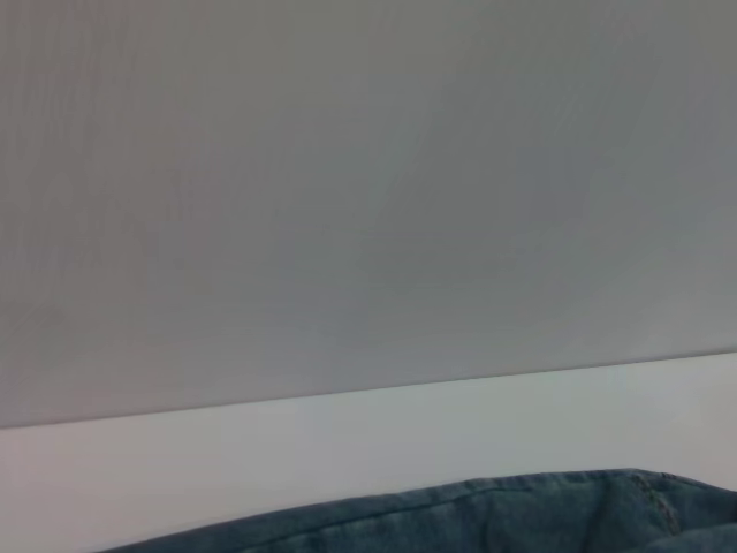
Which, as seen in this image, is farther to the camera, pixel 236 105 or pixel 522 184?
pixel 522 184

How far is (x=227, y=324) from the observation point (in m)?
0.328

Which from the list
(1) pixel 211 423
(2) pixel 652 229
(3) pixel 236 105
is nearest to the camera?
(3) pixel 236 105

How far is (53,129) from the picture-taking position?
0.235 metres

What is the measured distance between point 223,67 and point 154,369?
0.147 metres

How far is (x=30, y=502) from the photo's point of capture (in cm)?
27.3

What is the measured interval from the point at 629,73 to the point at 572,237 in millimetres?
101

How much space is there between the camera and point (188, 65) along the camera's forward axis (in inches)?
9.49

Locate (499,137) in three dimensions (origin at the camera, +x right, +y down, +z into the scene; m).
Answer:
(0.065, -0.067, 0.329)

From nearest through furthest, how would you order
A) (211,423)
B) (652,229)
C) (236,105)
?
(236,105)
(211,423)
(652,229)

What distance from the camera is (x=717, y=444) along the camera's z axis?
19.79 inches

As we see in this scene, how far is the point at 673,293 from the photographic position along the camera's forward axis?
0.510 meters

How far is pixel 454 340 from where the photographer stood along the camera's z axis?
1.386 ft

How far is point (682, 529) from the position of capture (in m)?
0.386

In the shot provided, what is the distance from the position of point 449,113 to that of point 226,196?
0.339 ft

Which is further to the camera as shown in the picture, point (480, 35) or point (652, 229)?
point (652, 229)

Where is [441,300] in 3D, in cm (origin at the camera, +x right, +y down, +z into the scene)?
(4.5, 1.1, 39.1)

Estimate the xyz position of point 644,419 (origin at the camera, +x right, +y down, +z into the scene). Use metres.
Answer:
(0.198, 0.098, 0.494)

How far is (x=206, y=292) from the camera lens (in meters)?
0.309

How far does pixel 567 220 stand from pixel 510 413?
0.421 feet

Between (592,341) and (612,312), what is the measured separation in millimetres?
28

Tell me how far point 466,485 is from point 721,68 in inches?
9.99

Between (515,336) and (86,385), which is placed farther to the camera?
(515,336)
